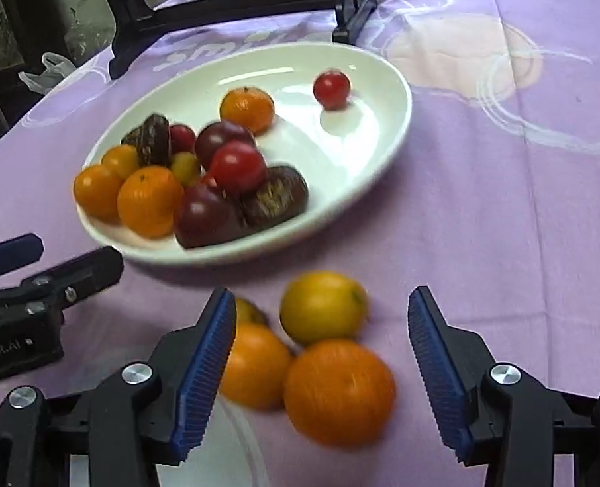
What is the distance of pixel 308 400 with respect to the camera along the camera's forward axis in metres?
0.147

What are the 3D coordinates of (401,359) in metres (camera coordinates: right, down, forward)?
(0.046, 0.054, 0.179)

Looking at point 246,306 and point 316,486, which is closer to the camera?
point 316,486

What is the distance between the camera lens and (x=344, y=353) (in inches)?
6.13

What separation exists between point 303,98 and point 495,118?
0.158 m

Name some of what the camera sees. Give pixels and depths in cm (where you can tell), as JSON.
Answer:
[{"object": "yellow citrus", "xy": [323, 306], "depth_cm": 17.1}, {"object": "white plate", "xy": [375, 153]}]

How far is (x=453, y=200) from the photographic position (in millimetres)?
229

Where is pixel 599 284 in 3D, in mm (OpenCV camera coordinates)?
(150, 26, 166)

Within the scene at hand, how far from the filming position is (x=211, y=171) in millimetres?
221

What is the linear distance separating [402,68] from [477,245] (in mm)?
202

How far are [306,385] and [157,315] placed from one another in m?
0.114

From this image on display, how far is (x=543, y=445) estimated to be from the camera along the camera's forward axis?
2.23 inches

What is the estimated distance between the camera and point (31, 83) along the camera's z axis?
1055 mm

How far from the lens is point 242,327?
17.5 centimetres

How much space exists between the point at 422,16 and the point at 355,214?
286mm

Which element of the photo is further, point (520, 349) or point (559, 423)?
point (520, 349)

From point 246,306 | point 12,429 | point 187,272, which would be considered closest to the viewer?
point 12,429

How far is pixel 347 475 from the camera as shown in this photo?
0.493ft
